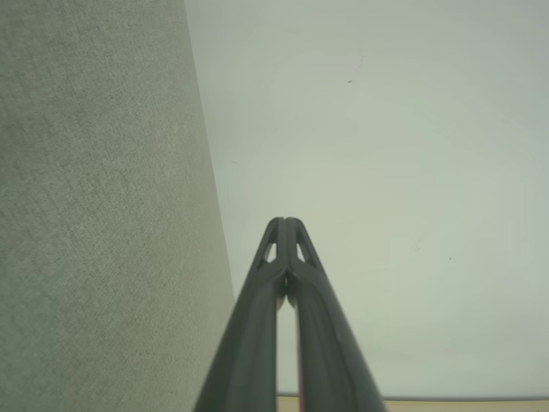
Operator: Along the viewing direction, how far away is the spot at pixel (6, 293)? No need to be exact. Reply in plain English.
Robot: Depth: 0.12 metres.
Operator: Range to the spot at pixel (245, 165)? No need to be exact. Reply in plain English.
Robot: Maybe 0.65 metres.
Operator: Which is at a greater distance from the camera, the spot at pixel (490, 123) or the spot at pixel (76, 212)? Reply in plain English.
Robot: That's the spot at pixel (490, 123).
